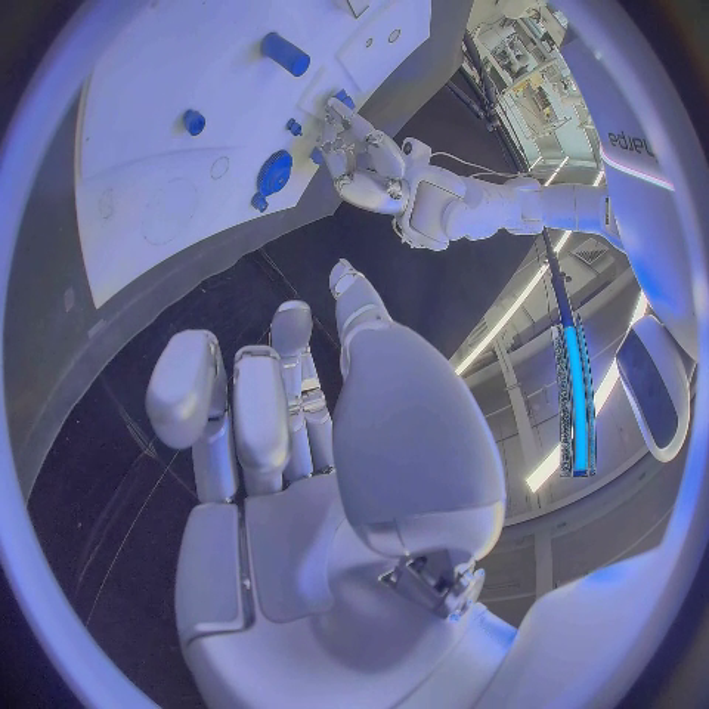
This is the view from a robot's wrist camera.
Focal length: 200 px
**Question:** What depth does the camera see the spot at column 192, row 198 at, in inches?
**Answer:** 5.6in

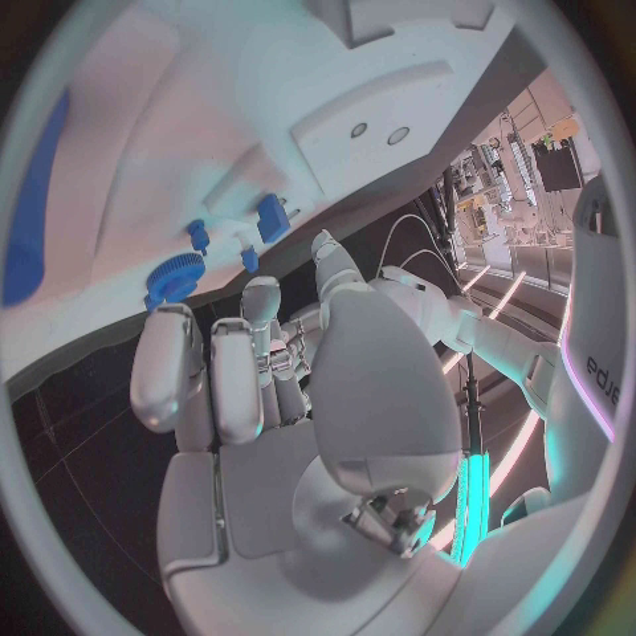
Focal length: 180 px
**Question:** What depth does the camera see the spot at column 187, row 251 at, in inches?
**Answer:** 5.2in

